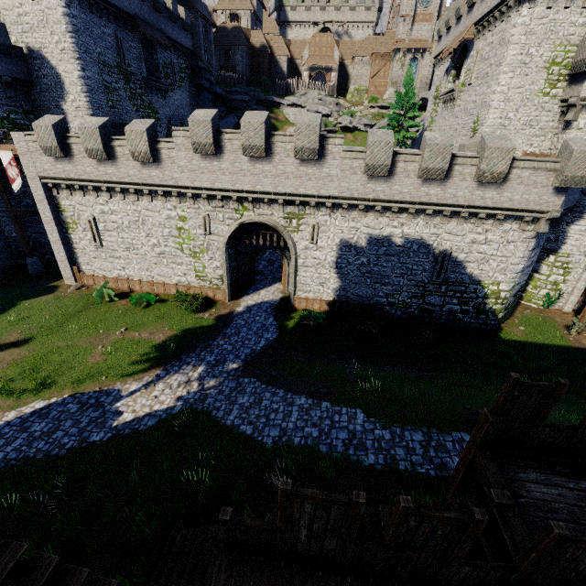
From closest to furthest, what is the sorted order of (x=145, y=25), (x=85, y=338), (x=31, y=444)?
(x=31, y=444) < (x=85, y=338) < (x=145, y=25)

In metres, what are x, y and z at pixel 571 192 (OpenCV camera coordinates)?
(15.80, -5.68, 16.61)

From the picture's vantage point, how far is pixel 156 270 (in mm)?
22484

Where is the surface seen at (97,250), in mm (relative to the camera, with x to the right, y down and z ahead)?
(-14928, -3251, 22375)

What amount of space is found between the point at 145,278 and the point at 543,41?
105ft

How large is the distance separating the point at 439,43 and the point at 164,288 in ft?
131

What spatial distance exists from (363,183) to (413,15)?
4532 centimetres

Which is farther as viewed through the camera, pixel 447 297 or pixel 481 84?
pixel 481 84

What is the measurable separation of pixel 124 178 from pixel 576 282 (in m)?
33.2

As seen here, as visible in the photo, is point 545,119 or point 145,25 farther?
point 145,25

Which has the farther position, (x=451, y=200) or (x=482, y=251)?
(x=482, y=251)

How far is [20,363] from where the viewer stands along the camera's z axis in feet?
52.3

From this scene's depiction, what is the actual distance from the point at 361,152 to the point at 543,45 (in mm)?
15166

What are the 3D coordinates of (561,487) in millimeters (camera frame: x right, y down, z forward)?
(5894, 4267, 6426)

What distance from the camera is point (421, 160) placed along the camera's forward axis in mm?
15922

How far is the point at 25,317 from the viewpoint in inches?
764

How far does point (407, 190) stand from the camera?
16.9 meters

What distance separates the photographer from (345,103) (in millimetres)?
51688

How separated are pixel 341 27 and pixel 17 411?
8012 cm

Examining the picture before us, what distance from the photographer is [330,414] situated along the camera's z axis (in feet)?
41.7

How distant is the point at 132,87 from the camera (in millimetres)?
27703

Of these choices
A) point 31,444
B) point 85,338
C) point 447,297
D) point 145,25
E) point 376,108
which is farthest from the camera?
point 376,108

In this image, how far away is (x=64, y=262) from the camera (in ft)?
74.5
